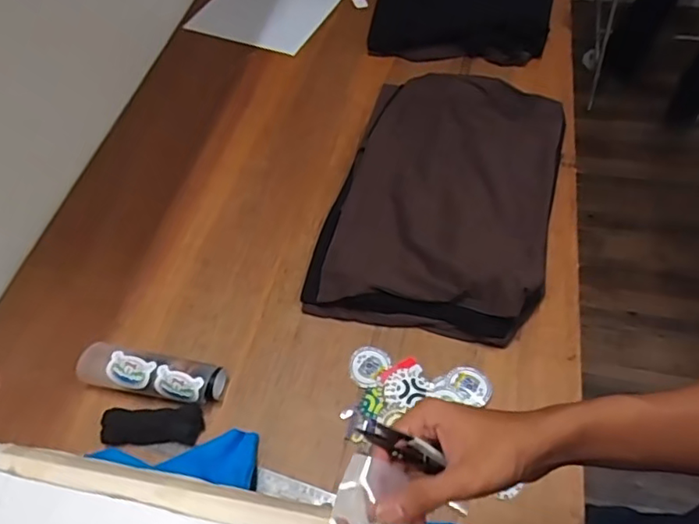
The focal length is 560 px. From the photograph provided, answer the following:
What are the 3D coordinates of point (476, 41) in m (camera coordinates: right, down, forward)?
(0.262, -0.455, 1.149)

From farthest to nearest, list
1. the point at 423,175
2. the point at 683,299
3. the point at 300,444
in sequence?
the point at 683,299
the point at 423,175
the point at 300,444

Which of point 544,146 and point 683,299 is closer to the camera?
point 544,146

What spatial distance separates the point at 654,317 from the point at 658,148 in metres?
0.74

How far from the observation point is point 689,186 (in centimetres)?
180.8

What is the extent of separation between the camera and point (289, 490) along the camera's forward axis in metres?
0.72

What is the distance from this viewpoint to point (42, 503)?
57.0cm

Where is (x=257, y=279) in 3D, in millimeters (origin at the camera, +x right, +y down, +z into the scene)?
(-145, 28, 903)

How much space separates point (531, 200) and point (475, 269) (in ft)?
0.68

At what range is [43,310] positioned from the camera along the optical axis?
93.5 cm

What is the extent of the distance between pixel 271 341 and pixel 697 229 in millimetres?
1576

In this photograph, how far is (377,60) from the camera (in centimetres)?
119.1

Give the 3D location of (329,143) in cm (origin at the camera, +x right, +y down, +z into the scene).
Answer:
(-3.6, -21.8, 104.5)

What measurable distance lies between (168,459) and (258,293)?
0.870ft

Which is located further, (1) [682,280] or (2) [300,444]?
(1) [682,280]

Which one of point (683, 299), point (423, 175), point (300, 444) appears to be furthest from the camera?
point (683, 299)

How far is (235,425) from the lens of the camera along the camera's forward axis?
0.78 metres

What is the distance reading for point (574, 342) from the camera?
792 millimetres

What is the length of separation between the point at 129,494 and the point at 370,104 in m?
0.81

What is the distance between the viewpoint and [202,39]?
123.4 cm

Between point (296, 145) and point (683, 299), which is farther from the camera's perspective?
point (683, 299)

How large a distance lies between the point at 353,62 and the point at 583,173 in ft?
3.65

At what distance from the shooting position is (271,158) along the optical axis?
3.363 feet
